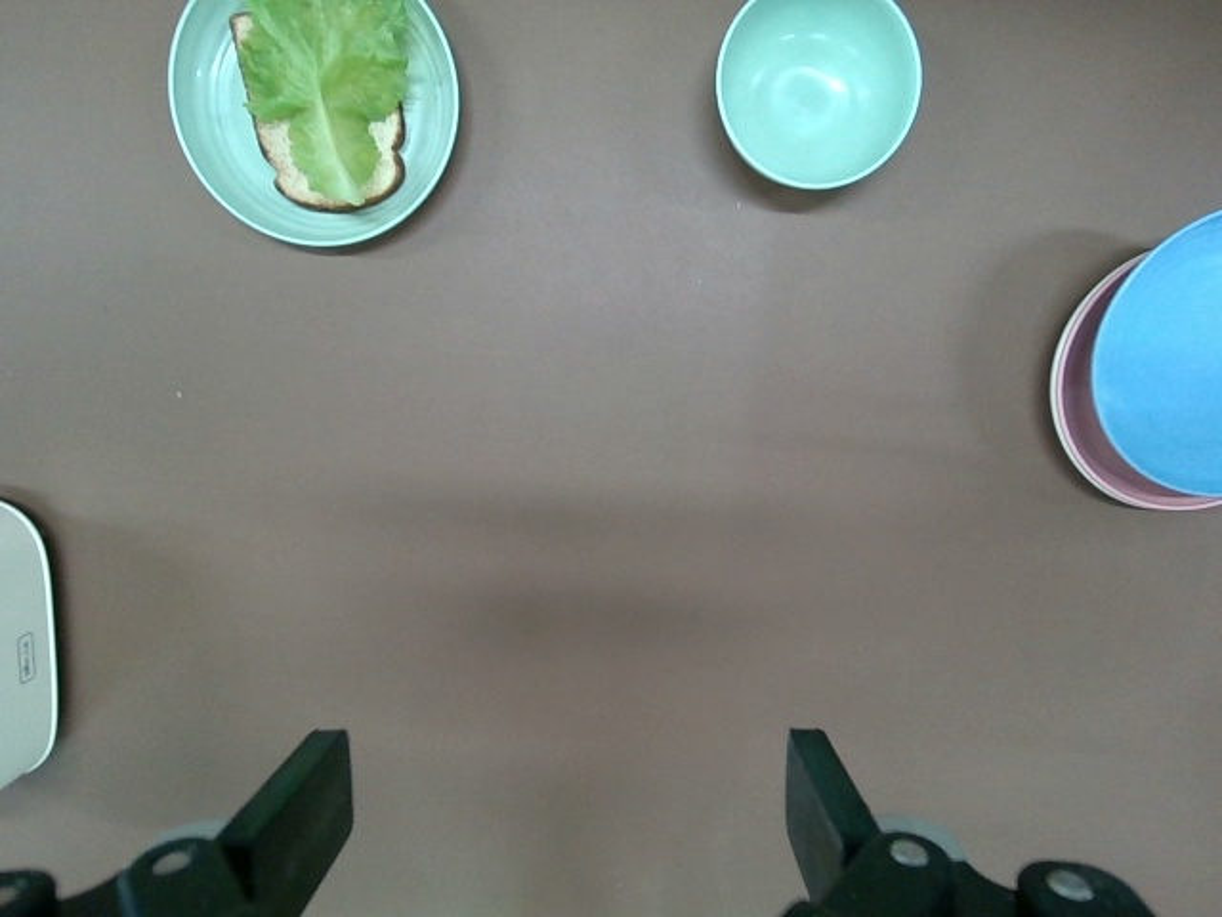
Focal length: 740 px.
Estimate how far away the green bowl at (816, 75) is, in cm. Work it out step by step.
Real size ≈ 13.5 cm
Edge pixels: (716, 94), (919, 94)
Size in the image = 919 - 716 = 203 px
Depth = focal length * real size / size in the image = 740 * 13.5 / 203 = 49.2 cm
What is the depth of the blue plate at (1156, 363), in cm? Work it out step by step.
Real size ≈ 17.0 cm
Edge pixels: (1157, 247), (1157, 482)
Size in the image = 482 - 247 = 235 px
Depth = focal length * real size / size in the image = 740 * 17.0 / 235 = 53.5 cm
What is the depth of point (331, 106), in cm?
49.7
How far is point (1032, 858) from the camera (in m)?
0.617
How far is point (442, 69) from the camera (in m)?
0.518
